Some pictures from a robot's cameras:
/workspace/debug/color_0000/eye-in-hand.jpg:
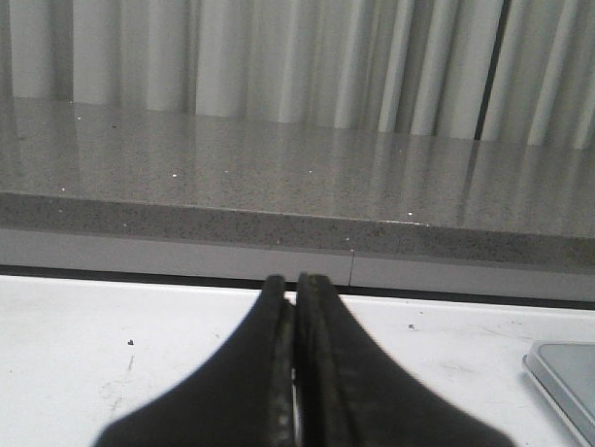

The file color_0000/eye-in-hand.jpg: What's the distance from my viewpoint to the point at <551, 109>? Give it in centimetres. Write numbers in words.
one hundred thirteen centimetres
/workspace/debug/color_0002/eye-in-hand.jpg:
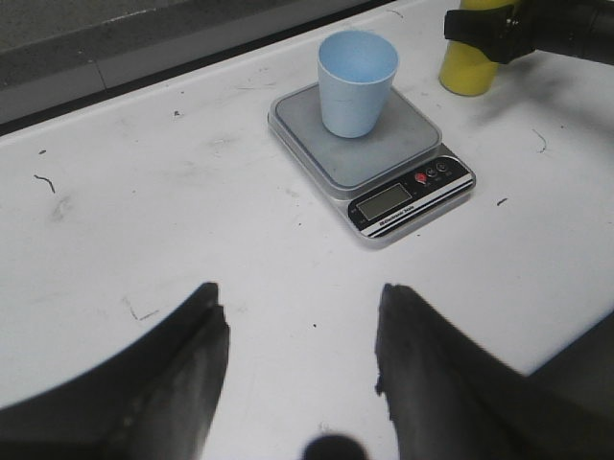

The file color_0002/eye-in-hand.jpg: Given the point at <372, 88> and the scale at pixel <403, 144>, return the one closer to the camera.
the point at <372, 88>
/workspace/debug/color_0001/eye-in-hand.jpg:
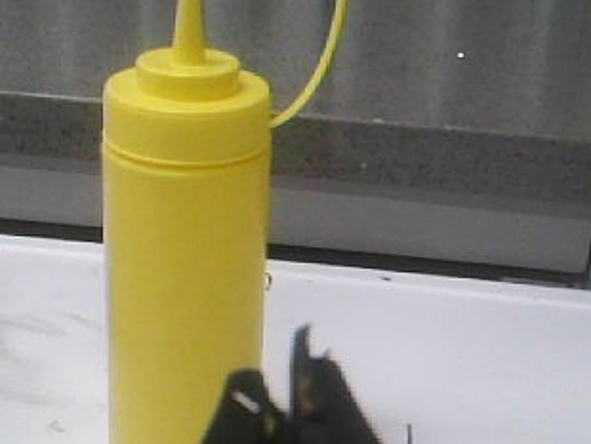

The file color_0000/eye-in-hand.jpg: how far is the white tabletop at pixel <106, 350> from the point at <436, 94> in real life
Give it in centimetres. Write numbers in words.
ninety-five centimetres
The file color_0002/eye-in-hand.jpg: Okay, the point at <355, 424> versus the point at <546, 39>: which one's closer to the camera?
the point at <355, 424>
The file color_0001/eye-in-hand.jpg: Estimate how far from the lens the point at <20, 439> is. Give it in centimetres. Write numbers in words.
forty-one centimetres
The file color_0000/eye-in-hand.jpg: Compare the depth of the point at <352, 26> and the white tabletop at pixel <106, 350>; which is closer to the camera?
the white tabletop at pixel <106, 350>
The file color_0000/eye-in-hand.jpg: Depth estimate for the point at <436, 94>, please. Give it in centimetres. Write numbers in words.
one hundred twelve centimetres
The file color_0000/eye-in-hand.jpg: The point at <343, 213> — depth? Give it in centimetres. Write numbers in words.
fifty-four centimetres
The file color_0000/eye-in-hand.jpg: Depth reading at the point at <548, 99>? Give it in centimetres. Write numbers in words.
one hundred twelve centimetres
